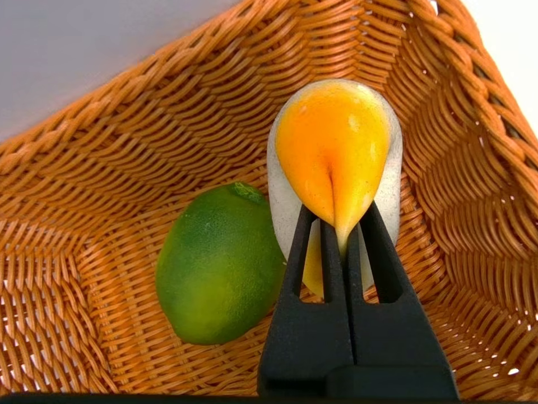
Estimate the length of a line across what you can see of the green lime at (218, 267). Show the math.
Physical span ≈ 7.2 cm
Edge pixels: (197, 195), (238, 337)
Apparent span = √((238 − 197)² + (337 − 195)²) = 148 px
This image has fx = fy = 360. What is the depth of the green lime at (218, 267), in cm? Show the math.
Depth = focal length × physical span ÷ apparent span = 360 × 7.2 ÷ 148 = 17.5 cm
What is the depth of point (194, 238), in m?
0.165
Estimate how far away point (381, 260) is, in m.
0.086
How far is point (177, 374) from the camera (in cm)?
23.0
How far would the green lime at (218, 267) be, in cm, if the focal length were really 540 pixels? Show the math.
Depth = focal length × physical span ÷ apparent span = 540 × 7.2 ÷ 148 = 26.3 cm
